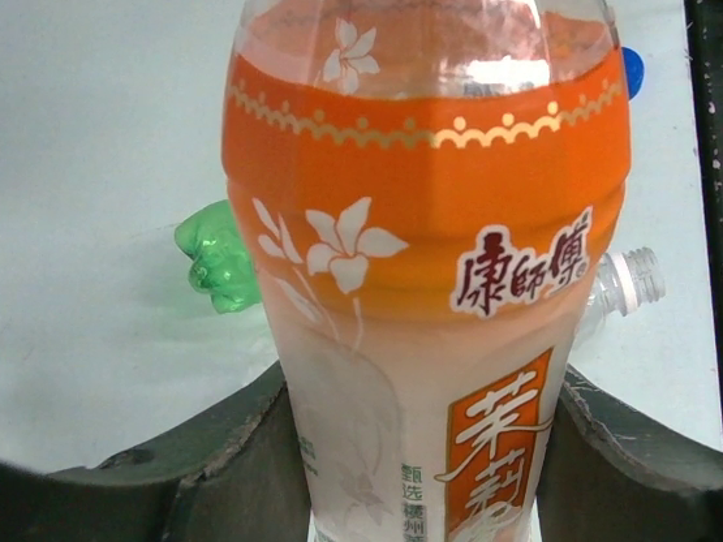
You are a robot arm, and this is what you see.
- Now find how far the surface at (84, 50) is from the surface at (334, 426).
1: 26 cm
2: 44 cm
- 2: 44 cm
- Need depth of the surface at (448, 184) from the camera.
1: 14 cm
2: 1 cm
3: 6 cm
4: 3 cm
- 3: 6 cm
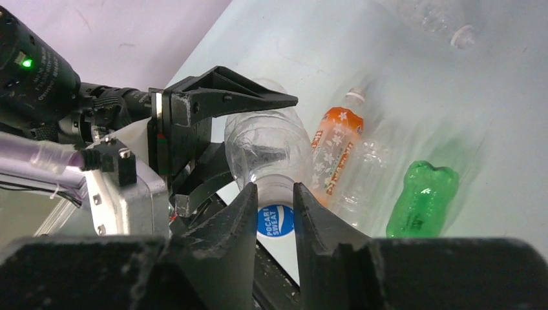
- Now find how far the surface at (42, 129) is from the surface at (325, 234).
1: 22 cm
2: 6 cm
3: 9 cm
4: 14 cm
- 1: 22 cm
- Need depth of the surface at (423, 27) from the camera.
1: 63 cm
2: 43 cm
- 2: 43 cm
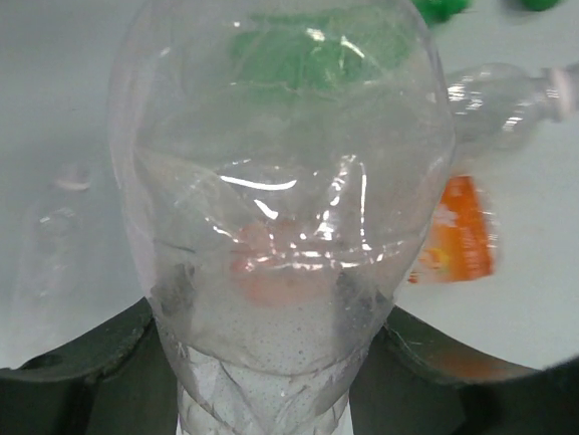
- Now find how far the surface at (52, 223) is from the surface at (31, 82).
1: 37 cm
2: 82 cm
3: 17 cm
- 3: 17 cm
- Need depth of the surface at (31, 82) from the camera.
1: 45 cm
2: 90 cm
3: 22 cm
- 1: 45 cm
